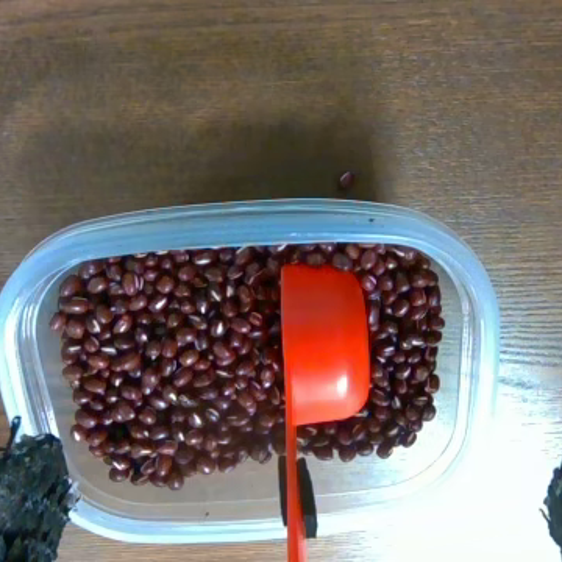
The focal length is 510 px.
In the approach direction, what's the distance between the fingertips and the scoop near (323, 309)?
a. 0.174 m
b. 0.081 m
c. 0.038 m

b

